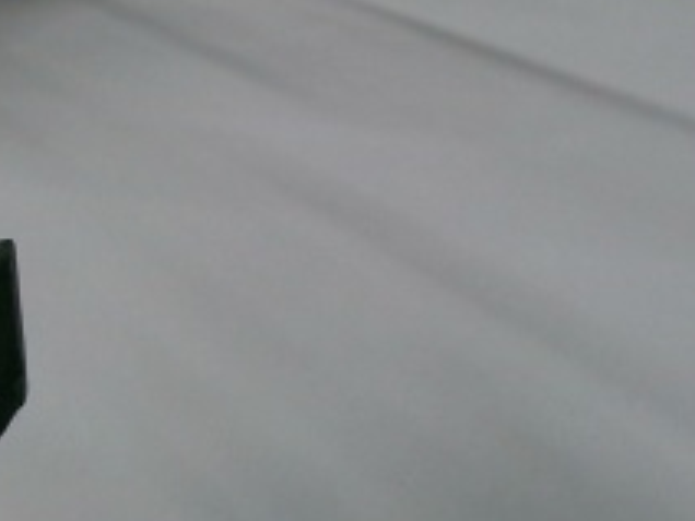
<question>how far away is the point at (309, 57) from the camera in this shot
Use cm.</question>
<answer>34.2</answer>
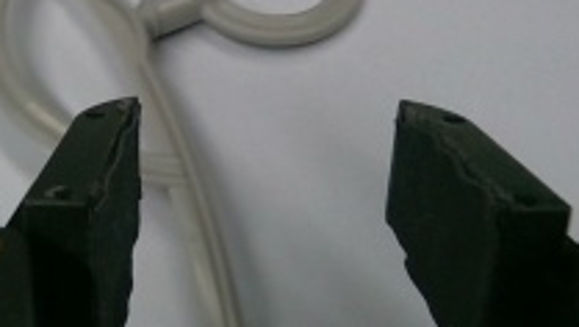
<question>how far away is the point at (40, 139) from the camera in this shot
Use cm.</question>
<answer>17.8</answer>
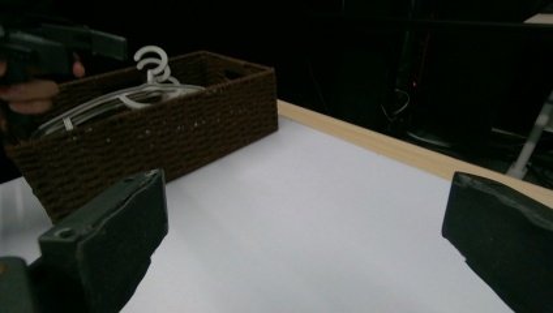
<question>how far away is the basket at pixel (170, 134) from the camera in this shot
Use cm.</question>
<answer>40.5</answer>
